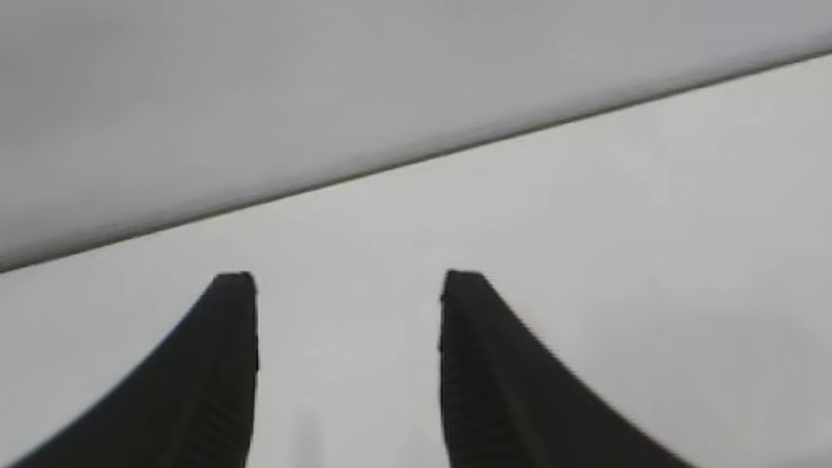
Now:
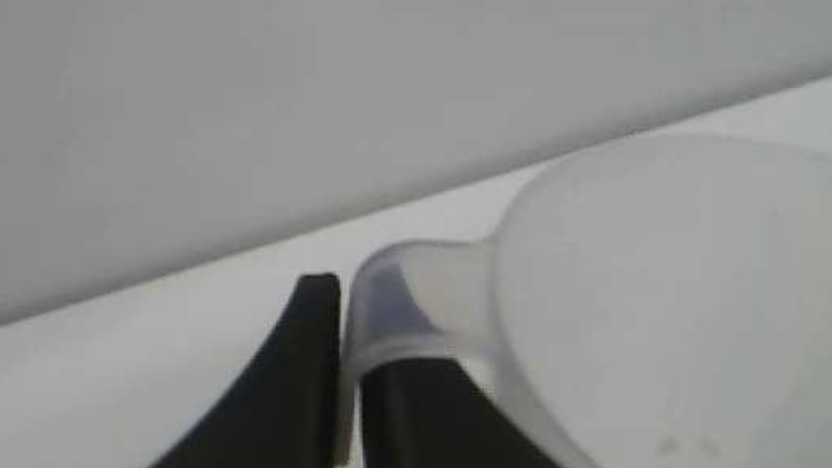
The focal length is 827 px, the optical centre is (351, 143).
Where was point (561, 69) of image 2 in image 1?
[469, 67]
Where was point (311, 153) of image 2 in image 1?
[159, 144]
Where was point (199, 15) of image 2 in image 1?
[13, 12]
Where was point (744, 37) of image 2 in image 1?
[667, 39]
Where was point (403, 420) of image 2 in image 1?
on the gripper
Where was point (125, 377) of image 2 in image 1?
out of view
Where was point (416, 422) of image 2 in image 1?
on the gripper
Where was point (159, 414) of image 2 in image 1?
out of view
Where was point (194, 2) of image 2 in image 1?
out of view
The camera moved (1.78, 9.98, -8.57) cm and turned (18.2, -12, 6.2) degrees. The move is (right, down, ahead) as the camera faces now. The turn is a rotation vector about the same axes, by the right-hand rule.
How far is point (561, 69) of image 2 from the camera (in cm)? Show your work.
In image 1: (469, 67)
Lens distortion: small
Corrected for the turn = (469, 67) rotated by (-18.2, 12, -6.2) degrees = (665, 313)
Disparity in y = 313 − 69 = 244 px
Pixels from centre = 313 − 143 = 170 px
Depth = (focal length × move down − pixels from centre × move ahead) / disparity = (827 × 9.98 − 170 × (-8.57)) / 244 = (8253.46 − (-1456.9)) / 244 = 9710.36 / 244 = 39.8 cm
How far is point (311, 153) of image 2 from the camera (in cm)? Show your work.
In image 1: (159, 144)
Lens distortion: small
Corrected for the turn = (159, 144) rotated by (-18.2, 12, -6.2) degrees = (347, 425)
Disparity in y = 425 − 153 = 272 px
Pixels from centre = 425 − 143 = 282 px
Depth = (focal length × move down − pixels from centre × move ahead) / disparity = (827 × 9.98 − 282 × (-8.57)) / 272 = (8253.46 − (-2416.74)) / 272 = 10670.2 / 272 = 39.2 cm
